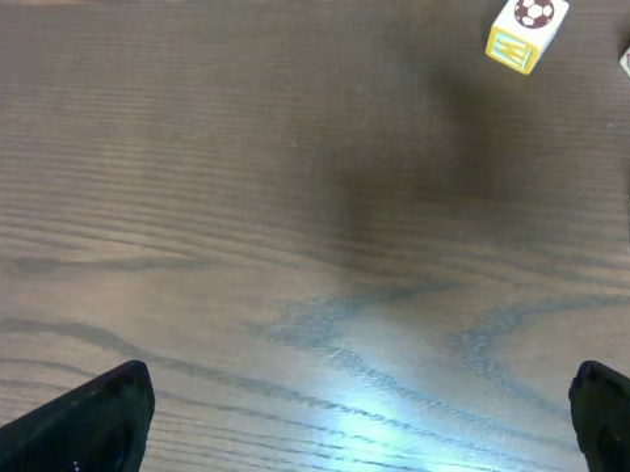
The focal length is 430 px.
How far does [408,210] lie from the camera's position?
0.249 m

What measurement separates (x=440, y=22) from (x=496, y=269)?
0.520ft

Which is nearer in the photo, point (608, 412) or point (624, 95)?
point (608, 412)

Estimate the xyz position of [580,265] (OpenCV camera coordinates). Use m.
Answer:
(0.147, 0.016, 0.222)

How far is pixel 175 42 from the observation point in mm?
306

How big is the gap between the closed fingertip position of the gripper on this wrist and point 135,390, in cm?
4.7

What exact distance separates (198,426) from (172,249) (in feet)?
0.359

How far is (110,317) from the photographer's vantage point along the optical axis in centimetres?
28.6

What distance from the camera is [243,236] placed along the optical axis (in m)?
0.272

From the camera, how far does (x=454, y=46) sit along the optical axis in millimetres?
258

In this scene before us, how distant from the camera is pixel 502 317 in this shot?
0.748 ft

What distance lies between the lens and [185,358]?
0.884 feet

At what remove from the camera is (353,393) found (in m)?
0.242

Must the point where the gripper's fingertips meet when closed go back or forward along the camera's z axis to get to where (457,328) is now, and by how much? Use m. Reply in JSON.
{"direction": "forward", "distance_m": 0.138}

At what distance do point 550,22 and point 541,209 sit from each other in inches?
3.95

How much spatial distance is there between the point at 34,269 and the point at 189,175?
125mm

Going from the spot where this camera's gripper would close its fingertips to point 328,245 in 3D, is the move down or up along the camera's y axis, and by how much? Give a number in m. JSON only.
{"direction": "up", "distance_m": 0.028}

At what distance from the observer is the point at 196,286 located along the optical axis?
0.275 metres

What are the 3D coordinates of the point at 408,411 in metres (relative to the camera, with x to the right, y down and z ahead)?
(0.052, 0.098, 0.233)

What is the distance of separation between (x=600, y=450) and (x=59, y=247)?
32.1cm

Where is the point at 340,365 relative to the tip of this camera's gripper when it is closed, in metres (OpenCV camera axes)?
(0.007, 0.041, 0.151)

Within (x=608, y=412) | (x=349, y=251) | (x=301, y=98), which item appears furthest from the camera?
(x=301, y=98)

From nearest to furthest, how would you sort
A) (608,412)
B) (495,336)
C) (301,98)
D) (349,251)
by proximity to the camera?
(608,412) < (495,336) < (349,251) < (301,98)

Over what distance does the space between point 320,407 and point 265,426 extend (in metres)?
0.035

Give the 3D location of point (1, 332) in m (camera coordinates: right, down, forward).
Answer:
(-0.207, 0.064, 0.303)

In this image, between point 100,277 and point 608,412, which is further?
point 100,277
